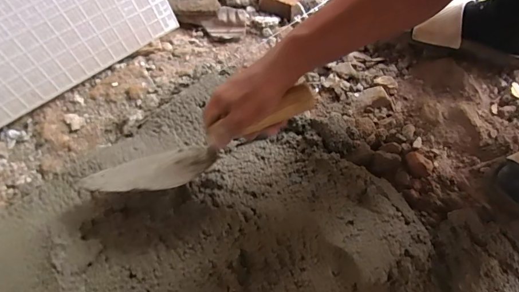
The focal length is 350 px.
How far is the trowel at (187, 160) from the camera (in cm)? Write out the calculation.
Edge pixels: (92, 192), (315, 94)
Actual size ~ 29.7 cm
Apparent size = sqrt((315 - 92)**2 + (192 - 94)**2) = 244 px
Depth = focal length * actual size / apparent size = 350 * 29.7 / 244 = 42.6 cm
